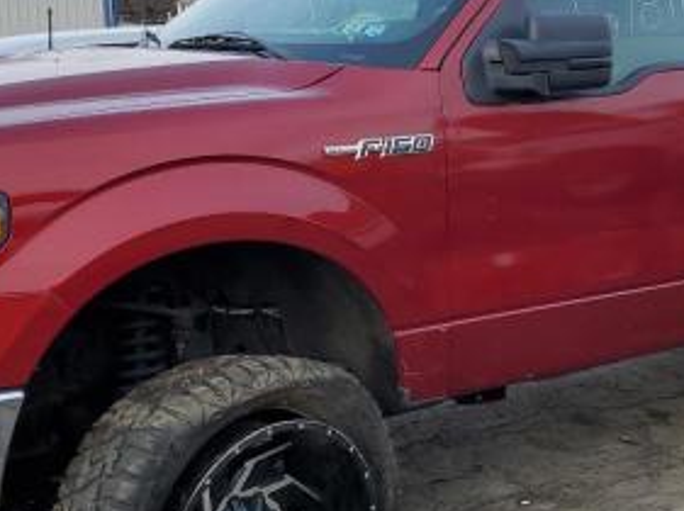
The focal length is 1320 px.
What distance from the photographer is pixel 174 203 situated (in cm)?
291

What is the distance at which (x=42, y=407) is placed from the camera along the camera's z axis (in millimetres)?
3277

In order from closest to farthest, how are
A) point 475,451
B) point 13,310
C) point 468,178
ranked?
point 13,310 → point 468,178 → point 475,451

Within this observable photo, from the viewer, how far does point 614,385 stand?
5677mm

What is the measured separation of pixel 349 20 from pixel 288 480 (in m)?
1.34

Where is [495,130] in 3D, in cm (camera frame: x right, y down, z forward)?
(40, -33, 343)

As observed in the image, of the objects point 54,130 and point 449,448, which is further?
point 449,448

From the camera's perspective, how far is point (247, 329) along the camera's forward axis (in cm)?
346

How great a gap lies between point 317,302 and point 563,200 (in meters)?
0.73

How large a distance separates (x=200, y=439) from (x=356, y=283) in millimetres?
639

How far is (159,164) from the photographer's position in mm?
2920

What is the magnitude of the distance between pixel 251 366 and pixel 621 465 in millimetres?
2062

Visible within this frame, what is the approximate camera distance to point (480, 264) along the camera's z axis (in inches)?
137

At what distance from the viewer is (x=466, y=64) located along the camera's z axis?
341cm

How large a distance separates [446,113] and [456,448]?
1937 mm

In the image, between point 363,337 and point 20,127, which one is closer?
point 20,127

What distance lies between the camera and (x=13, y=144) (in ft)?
9.11

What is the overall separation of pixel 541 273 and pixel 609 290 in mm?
271

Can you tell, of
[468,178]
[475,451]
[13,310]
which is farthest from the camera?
[475,451]

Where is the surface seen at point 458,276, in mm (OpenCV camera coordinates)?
(308, 54, 3447)

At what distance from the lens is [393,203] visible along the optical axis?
3.28 m

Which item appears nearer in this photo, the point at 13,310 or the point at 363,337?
the point at 13,310

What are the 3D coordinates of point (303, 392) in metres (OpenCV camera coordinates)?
(-0.09, 0.32, 3.06)
